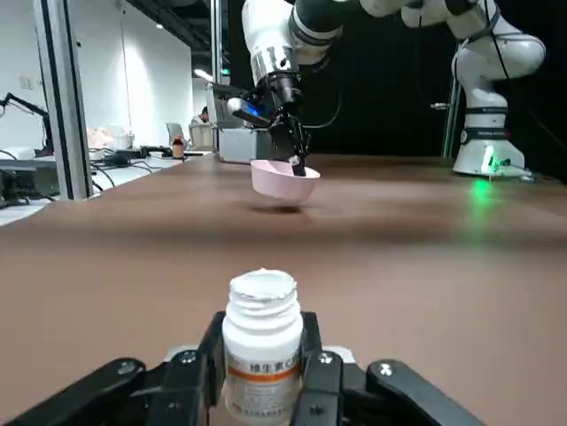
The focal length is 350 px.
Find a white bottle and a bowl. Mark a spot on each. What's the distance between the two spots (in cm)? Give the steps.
White bottle: pixel (262, 326), depth ≈ 12.7 cm
Bowl: pixel (275, 181), depth ≈ 53.7 cm
Offset across the image ≈ 9.7 cm
Depth offset = 53.7 − 12.7 = 41.0 cm
Distance = √(offset across the image² + depth offset²) = √(9.7² + 41.0²) = 42.1 cm
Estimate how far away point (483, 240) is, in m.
0.459
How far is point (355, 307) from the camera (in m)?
0.285
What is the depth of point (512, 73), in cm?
95.9
